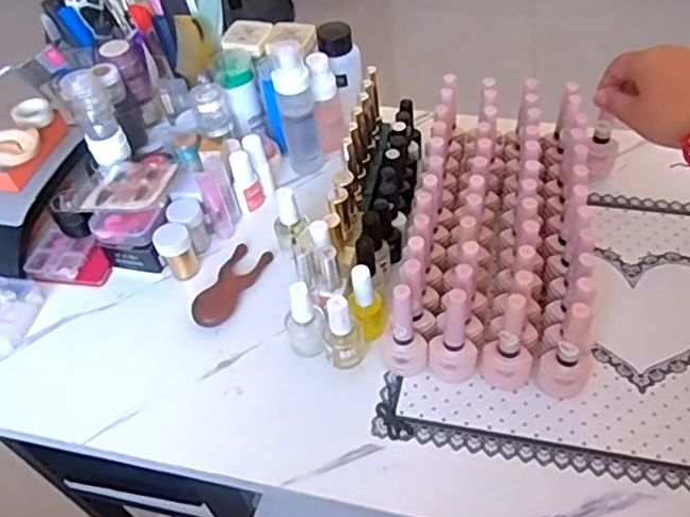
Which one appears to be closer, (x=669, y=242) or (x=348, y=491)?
(x=348, y=491)

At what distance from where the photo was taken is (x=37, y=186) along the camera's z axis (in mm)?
598

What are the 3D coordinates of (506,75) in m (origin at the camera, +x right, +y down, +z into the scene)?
(0.541, -0.616, 2.059)

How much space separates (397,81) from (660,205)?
2038 millimetres

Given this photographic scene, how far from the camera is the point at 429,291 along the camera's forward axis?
50.2 cm

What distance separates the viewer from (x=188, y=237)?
56.1cm

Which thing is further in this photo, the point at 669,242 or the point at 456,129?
the point at 456,129

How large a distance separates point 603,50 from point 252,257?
1871mm

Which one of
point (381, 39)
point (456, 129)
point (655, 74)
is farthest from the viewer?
point (381, 39)

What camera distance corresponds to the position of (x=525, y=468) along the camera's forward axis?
0.443 m

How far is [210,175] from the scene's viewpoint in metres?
0.570

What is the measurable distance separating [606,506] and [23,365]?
1.539 feet

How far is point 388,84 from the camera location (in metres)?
2.538

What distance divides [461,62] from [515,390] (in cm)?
202.6

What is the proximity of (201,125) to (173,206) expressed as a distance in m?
0.103

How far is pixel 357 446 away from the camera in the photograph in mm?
463

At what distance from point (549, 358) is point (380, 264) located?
0.159 metres

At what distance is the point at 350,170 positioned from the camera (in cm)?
54.1

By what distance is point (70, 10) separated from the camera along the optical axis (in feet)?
2.169

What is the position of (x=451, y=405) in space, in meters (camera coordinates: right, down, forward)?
(0.082, 0.112, 0.479)

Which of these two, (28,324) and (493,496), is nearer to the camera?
(493,496)

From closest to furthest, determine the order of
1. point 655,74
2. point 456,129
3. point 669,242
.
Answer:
point 655,74
point 669,242
point 456,129

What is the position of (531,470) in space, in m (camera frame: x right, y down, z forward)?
(0.132, 0.150, 0.442)
